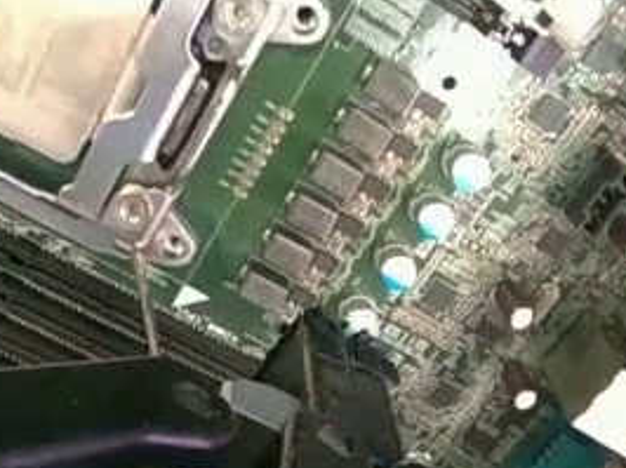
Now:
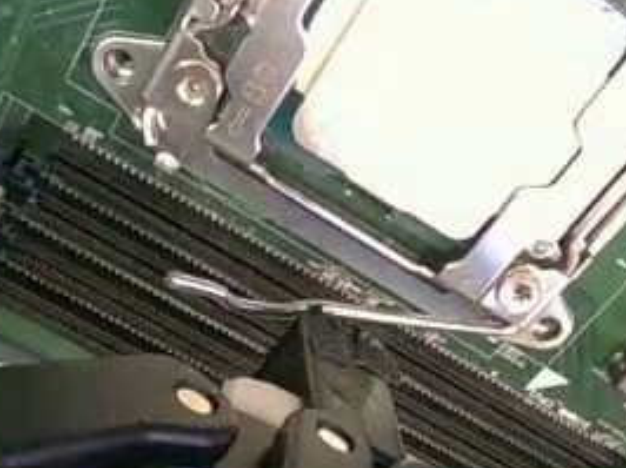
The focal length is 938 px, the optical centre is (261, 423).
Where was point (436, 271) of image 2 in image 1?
[55, 194]
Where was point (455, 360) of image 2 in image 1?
[105, 282]
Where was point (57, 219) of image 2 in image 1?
out of view
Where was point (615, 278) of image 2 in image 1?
[222, 198]
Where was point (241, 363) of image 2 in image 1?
out of view
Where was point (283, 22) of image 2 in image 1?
out of view
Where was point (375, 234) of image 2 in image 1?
out of view
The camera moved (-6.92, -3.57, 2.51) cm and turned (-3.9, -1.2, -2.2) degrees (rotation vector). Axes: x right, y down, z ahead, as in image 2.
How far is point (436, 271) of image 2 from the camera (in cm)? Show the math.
Match in image 1: (55, 194)
Lens distortion: small
Corrected for the turn = (55, 194) rotated by (3.9, 1.2, 2.2) degrees = (82, 119)
Parallax in x = 82 − 436 = -354 px
Pixels from centre = 82 − 261 = -179 px
Depth = (focal length × move right − pixels from centre × move ahead) ÷ parallax = (938 × (-6.92) − (-179) × 2.51) ÷ (-354) = (-6490.96 − (-449.29)) ÷ (-354) = -6041.67 ÷ (-354) = 17.1 cm
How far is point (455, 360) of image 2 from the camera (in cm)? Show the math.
Match in image 1: (105, 282)
Lens distortion: small
Corrected for the turn = (105, 282) rotated by (3.9, 1.2, 2.2) degrees = (130, 211)
Parallax in x = 130 − 455 = -325 px
Pixels from centre = 130 − 261 = -131 px
Depth = (focal length × move right − pixels from centre × move ahead) ÷ parallax = (938 × (-6.92) − (-131) × 2.51) ÷ (-325) = (-6490.96 − (-328.81)) ÷ (-325) = -6162.15 ÷ (-325) = 19.0 cm
